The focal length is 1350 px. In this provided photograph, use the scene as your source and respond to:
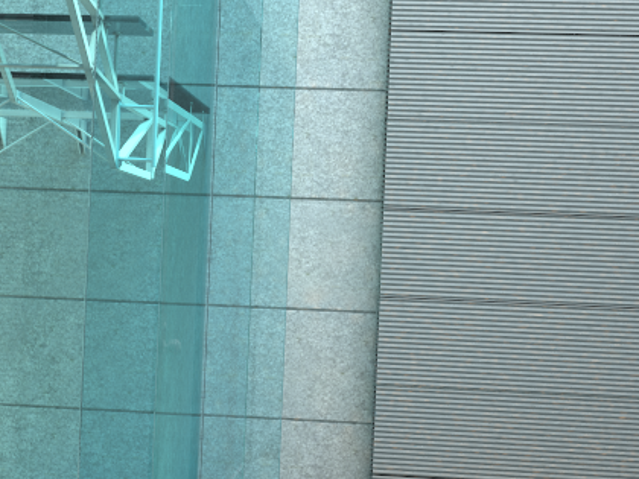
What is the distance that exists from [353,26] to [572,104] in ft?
2.75

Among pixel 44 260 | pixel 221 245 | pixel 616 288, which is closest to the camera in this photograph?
pixel 44 260

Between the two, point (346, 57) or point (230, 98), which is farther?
point (346, 57)

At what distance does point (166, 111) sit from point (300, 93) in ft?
6.30

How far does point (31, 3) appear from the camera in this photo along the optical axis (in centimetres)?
253

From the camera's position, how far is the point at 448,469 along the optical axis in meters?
4.69

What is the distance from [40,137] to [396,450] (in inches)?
95.2

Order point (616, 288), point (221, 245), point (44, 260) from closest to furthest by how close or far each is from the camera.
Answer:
1. point (44, 260)
2. point (221, 245)
3. point (616, 288)

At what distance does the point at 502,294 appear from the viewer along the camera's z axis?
185 inches

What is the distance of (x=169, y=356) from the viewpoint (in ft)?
9.97

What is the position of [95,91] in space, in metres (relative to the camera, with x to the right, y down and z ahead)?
(-0.51, -0.34, 3.06)

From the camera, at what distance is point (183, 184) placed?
3.04m

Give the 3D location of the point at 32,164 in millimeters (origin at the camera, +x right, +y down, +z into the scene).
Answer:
(-553, -144, 2580)

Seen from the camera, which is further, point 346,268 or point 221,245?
point 346,268

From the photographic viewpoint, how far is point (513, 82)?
4.71m

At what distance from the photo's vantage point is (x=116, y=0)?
3.06 m

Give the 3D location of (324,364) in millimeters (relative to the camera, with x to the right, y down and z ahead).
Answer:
(18, 454, 4909)

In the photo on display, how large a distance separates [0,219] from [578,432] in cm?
280

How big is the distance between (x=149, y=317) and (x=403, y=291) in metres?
1.81

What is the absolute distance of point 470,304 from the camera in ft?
15.4

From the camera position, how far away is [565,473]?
4672 millimetres

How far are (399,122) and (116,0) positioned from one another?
1826mm

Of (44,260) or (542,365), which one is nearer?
(44,260)
